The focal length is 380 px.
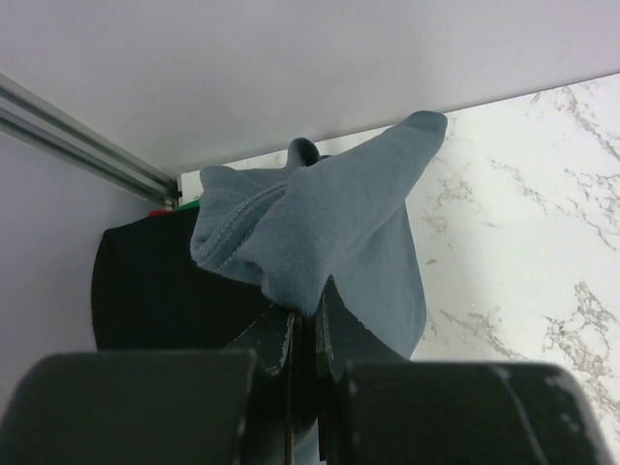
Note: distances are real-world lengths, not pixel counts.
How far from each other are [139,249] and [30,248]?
98 mm

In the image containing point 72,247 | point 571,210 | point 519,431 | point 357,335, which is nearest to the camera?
point 519,431

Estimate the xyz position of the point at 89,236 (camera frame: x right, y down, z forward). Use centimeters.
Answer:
(-23.5, 0.3, 39.3)

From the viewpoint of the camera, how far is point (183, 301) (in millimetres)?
384

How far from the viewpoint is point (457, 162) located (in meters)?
0.437

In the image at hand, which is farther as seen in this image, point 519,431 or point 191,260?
point 191,260

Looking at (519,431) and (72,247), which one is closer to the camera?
(519,431)

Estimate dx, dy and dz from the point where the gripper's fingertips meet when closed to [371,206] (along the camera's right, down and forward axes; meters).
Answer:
(0.025, -0.030, 0.009)

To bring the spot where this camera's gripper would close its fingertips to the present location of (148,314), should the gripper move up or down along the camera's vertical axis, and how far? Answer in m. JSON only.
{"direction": "down", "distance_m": 0.063}

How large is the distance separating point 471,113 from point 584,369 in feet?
0.977

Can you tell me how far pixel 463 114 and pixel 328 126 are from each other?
160 mm

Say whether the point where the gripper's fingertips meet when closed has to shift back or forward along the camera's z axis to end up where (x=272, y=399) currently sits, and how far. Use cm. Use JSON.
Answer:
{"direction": "back", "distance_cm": 10.1}

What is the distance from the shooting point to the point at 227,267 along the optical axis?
0.129 metres

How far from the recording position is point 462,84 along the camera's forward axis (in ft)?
1.332

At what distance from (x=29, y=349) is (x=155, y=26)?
0.274m

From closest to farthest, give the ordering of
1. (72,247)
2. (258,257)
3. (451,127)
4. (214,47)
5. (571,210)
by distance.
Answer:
(258,257) < (214,47) < (72,247) < (571,210) < (451,127)

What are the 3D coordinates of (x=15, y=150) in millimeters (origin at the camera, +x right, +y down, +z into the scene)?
(-257, -72, 322)

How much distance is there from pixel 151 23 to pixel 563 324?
0.456 m

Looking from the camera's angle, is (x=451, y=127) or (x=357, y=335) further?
(x=451, y=127)

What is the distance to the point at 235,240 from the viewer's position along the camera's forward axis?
0.133 m

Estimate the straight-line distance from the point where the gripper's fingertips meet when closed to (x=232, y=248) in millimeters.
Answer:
35

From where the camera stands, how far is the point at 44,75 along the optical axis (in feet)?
0.972

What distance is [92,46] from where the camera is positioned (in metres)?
0.277

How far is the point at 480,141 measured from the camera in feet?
1.431

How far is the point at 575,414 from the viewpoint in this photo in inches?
1.23

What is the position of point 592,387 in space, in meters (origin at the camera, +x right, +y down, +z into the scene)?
(0.272, 0.150, 0.369)

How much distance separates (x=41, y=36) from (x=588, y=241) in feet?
1.694
